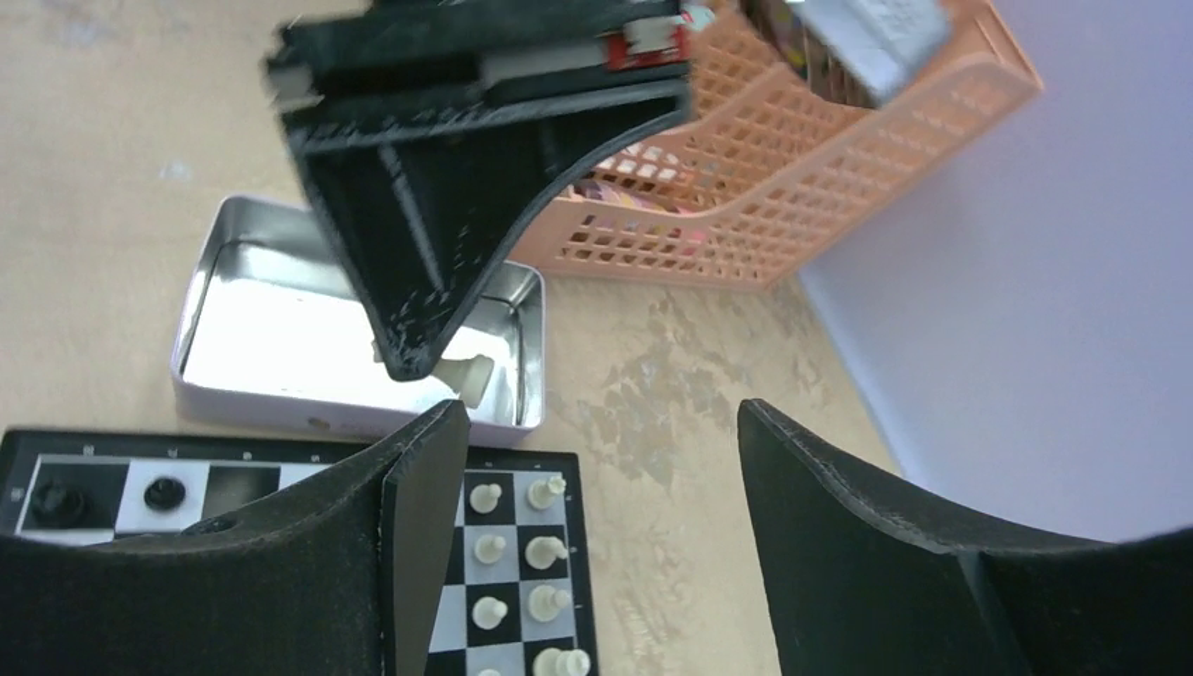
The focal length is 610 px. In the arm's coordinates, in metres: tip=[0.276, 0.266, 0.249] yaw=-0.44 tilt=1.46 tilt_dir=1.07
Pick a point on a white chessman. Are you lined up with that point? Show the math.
White chessman: at (545, 489)
Going straight down, the gripper lands at: (391, 578)
Error right in the image: about 0.080 m
Error up in the image: about 0.056 m
Image right, in the arm's axes = (cos(yaw), sin(yaw)) = (cos(-0.44), sin(-0.44)) = (0.905, -0.426)
Image up, in the arm's axes = (-sin(yaw), cos(yaw)) = (0.426, 0.905)
Move = error right * image right + error up * image up = 0.080 * (0.905, -0.426) + 0.056 * (0.426, 0.905) = (0.096, 0.017) m
Target = tip + move = (0.276, 0.266) + (0.096, 0.017) = (0.372, 0.283) m
Distance to move = sqrt(0.096^2 + 0.017^2) = 0.097 m
Lined up (within 0.02 m)? 0.097 >= 0.02, so no
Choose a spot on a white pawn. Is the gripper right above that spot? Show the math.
White pawn: at (545, 549)
Going straight down, the gripper lands at: (391, 578)
Error right in the image: about 0.081 m
Error up in the image: about 0.019 m
Image right, in the arm's axes = (cos(yaw), sin(yaw)) = (cos(-0.44), sin(-0.44)) = (0.905, -0.426)
Image up, in the arm's axes = (-sin(yaw), cos(yaw)) = (0.426, 0.905)
Move = error right * image right + error up * image up = 0.081 * (0.905, -0.426) + 0.019 * (0.426, 0.905) = (0.081, -0.017) m
Target = tip + move = (0.276, 0.266) + (0.081, -0.017) = (0.357, 0.249) m
Distance to move = sqrt(0.081^2 + (-0.017)^2) = 0.083 m
Lined up (within 0.02 m)? 0.083 >= 0.02, so no
